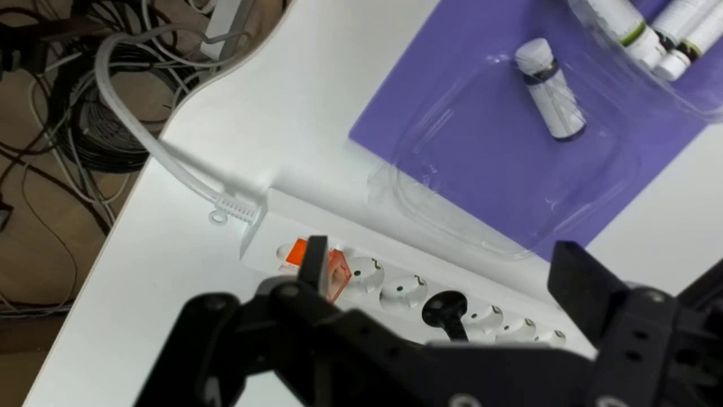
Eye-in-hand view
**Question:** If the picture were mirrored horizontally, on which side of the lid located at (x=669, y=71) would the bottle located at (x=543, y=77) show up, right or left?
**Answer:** right

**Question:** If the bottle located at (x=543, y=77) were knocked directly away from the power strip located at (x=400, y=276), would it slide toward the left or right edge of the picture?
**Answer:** right

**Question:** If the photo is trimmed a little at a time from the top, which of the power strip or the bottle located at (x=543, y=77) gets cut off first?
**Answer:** the bottle

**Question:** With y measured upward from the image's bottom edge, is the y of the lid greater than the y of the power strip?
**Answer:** yes

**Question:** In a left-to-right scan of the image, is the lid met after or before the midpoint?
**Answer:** after

